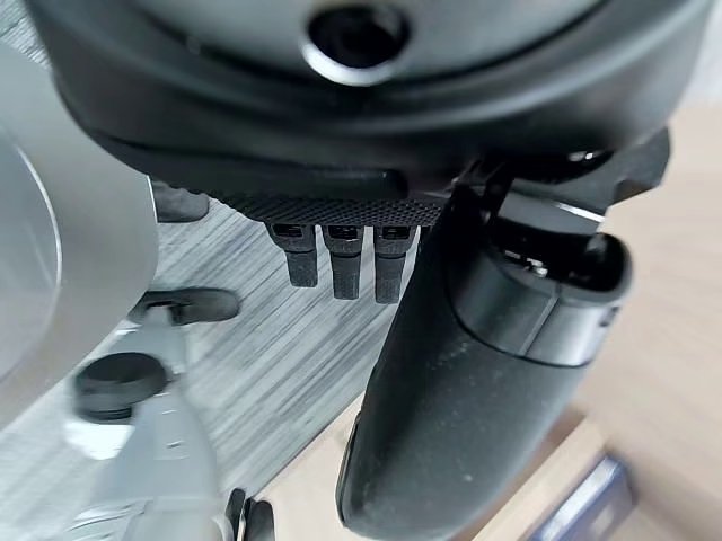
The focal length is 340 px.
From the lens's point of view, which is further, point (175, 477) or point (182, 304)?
point (182, 304)

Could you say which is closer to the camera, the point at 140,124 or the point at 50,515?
the point at 140,124

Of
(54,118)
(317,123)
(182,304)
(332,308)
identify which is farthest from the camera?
(332,308)

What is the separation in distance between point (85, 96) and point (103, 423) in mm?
385

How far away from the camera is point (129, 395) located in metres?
0.325

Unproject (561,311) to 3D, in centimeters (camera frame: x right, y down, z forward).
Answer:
(2.7, 0.4, 4.9)

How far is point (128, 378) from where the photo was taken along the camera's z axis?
332 mm

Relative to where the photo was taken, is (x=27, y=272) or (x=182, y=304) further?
(x=182, y=304)

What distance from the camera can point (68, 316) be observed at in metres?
0.194

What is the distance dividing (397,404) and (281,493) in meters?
0.782

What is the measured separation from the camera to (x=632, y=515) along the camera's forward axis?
23.95 inches

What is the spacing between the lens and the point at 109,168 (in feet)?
0.614

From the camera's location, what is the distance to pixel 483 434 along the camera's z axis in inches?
2.42

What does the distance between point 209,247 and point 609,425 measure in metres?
0.689

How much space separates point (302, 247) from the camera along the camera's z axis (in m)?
0.157

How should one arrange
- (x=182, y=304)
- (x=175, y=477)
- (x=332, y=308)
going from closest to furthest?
1. (x=175, y=477)
2. (x=182, y=304)
3. (x=332, y=308)

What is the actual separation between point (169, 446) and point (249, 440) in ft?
1.599

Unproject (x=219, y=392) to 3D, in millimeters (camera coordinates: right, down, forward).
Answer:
(-301, 204, 654)

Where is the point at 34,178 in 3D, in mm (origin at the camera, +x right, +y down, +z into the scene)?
(-160, -51, 157)

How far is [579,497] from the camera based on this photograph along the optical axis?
1.748ft

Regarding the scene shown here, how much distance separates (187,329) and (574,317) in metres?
0.654

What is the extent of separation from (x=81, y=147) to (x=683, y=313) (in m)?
0.489

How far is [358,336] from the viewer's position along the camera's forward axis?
2.460ft
